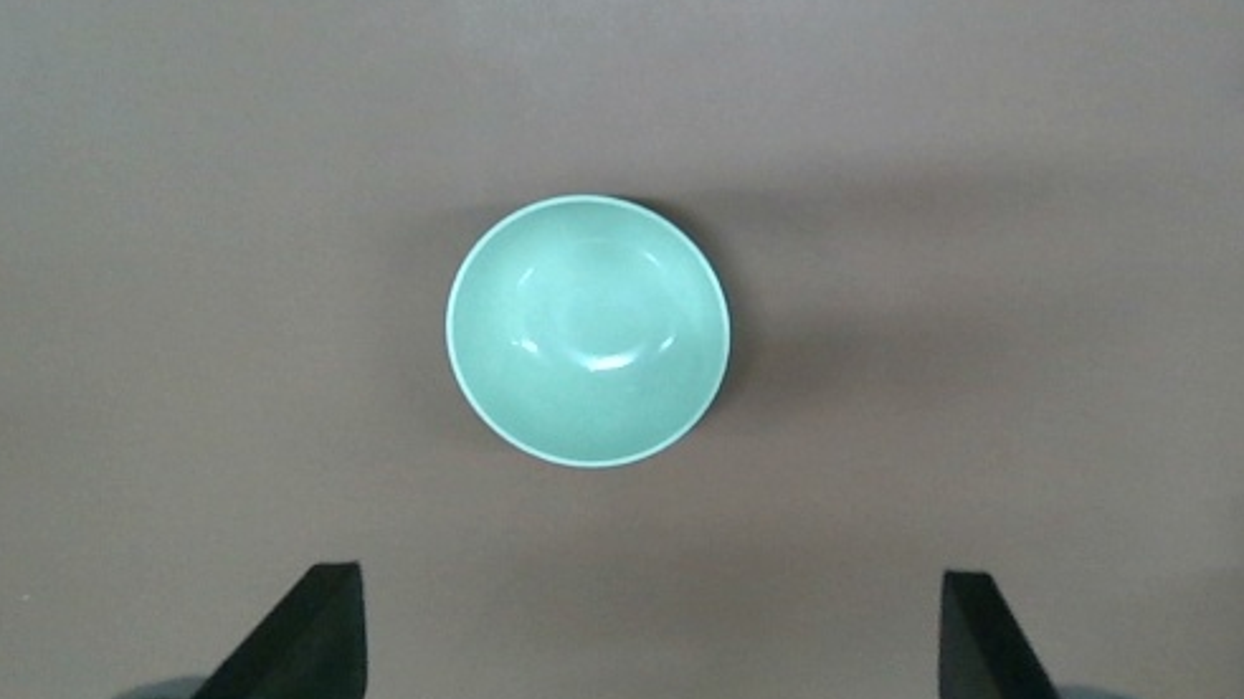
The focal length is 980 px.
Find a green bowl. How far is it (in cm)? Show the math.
Position in the image: (586, 325)
Opposite edges: (447, 330), (728, 330)
Apparent size = 728 − 447 = 281 px
Physical size ≈ 13.6 cm
Distance = focal length × physical size / apparent size = 980 × 13.6 / 281 = 47.4 cm
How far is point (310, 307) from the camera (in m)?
0.52
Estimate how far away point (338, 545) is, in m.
0.55
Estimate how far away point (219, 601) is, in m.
0.56
